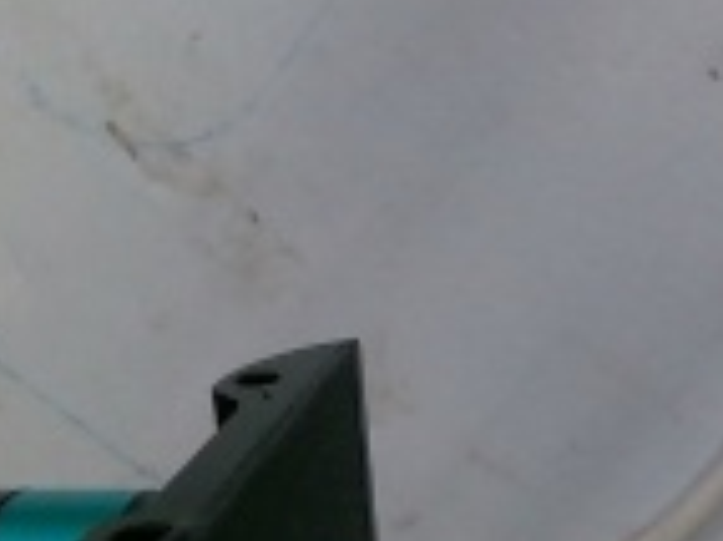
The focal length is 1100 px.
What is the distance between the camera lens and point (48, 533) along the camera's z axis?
8.8 cm

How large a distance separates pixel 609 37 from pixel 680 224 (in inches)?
1.70

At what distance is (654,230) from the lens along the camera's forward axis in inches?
9.21

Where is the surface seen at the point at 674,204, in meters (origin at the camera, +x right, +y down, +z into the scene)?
(0.067, -0.015, 0.233)

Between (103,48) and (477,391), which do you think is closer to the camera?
(477,391)

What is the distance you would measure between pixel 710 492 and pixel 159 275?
129mm

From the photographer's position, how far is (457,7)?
247 mm

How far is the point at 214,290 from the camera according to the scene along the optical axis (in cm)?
25.6

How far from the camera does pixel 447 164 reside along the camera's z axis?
0.25 m

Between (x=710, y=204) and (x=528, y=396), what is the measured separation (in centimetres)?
5.8

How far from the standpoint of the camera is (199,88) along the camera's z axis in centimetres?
26.0

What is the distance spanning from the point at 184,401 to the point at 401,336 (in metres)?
0.05

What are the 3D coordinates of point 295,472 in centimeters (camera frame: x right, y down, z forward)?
(-0.5, 1.7, 9.7)

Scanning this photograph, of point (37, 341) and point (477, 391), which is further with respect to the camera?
point (37, 341)

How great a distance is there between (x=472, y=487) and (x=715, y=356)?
61 mm

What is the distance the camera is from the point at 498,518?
0.24m

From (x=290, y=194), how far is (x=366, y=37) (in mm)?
38

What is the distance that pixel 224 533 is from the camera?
8.2 cm

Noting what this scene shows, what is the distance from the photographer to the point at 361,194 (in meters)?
0.25

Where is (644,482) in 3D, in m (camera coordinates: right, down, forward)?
(0.061, 0.046, 0.231)
